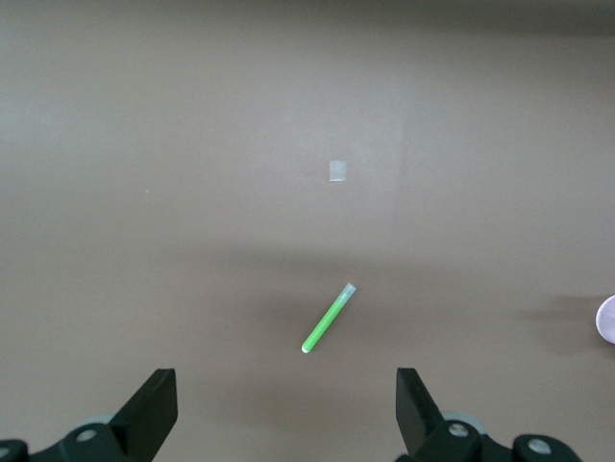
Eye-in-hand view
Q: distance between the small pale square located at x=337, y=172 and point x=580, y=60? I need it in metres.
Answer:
~0.365 m
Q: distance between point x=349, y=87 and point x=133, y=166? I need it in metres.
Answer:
~0.354 m
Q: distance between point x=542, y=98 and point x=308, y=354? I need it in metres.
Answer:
~0.514 m
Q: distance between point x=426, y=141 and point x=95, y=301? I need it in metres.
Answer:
~0.591 m
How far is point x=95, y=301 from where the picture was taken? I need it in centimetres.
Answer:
Close to 62.2 cm.
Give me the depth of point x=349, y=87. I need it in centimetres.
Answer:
The camera is 53.8 cm from point x=349, y=87.
